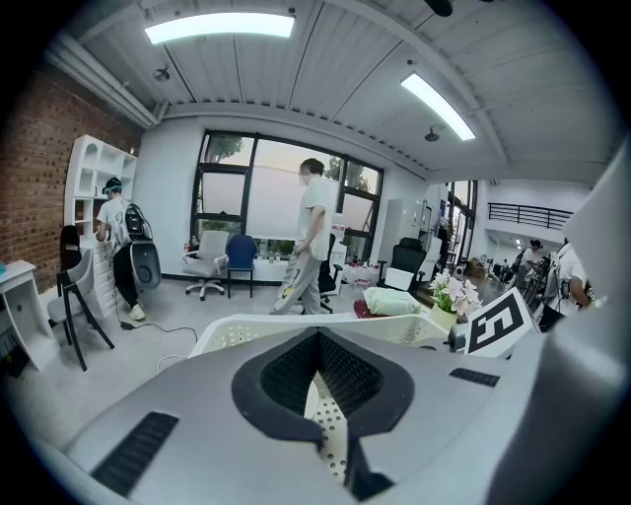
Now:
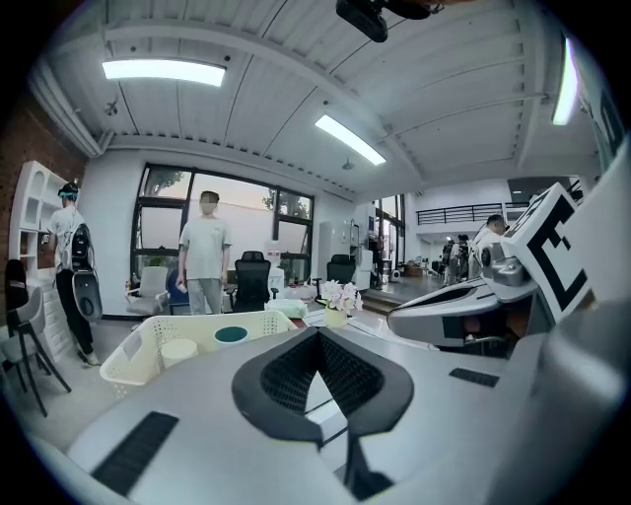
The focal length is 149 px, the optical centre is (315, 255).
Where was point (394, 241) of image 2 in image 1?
[462, 232]
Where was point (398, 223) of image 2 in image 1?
[469, 213]
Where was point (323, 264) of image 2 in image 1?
[388, 246]
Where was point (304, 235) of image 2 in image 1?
[369, 211]
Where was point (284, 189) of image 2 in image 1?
[352, 159]
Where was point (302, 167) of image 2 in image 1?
[374, 135]
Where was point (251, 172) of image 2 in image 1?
[318, 138]
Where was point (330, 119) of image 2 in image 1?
[419, 79]
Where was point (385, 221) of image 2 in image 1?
[455, 208]
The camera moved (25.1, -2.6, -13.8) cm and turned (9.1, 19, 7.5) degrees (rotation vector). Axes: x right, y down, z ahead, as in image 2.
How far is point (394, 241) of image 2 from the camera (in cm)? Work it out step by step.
Same point in image 1: (462, 232)
Lens distortion: too large to triangulate
Depth ≈ 545.9 cm
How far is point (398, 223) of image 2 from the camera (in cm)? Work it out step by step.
Same point in image 1: (469, 213)
Lens distortion: too large to triangulate
Depth ≈ 560.3 cm
